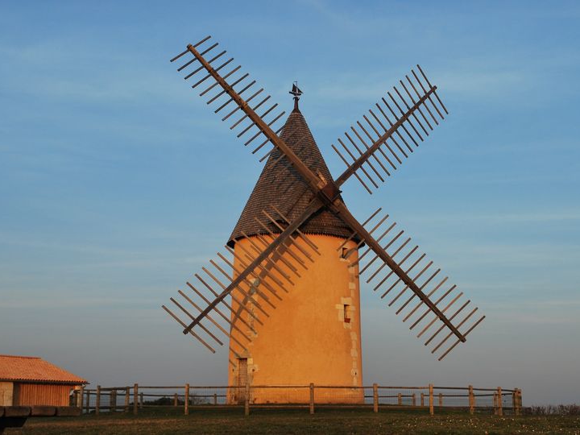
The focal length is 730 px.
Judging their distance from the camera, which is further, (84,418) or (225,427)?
(84,418)

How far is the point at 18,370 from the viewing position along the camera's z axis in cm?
2977

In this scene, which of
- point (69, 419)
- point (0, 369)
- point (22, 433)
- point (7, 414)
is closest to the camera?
point (7, 414)

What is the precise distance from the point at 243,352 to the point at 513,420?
304 inches

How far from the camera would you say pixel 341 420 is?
55.6ft

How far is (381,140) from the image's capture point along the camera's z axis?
22.1m

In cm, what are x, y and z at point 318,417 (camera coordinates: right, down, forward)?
(69, 485, 1776)

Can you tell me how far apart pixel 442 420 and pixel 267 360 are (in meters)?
5.57

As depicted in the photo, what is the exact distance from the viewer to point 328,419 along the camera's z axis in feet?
56.9

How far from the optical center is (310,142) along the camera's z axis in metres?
22.6

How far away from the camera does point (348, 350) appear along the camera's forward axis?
842 inches

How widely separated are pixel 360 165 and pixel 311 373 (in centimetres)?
613

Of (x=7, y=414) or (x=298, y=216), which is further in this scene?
(x=298, y=216)

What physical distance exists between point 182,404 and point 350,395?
5.28 metres

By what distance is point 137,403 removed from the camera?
69.5 feet

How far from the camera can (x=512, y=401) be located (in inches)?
816

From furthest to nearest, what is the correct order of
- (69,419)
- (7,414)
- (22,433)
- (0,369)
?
(0,369), (69,419), (22,433), (7,414)

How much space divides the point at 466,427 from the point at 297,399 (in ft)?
19.6

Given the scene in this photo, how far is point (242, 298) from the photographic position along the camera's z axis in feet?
71.2

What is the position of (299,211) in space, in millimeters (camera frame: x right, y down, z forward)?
(265, -172, 20921)

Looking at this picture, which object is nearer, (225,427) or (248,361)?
(225,427)

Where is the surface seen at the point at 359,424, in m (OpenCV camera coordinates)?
(1.53, 4.54, 16.04)

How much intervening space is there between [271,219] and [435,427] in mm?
7165
